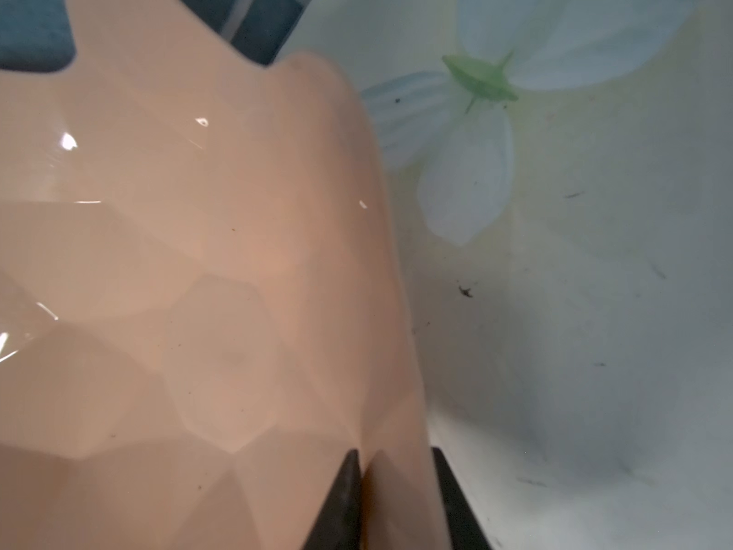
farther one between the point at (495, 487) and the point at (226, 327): The point at (226, 327)
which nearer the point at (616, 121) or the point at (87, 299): The point at (616, 121)
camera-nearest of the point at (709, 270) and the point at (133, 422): The point at (709, 270)
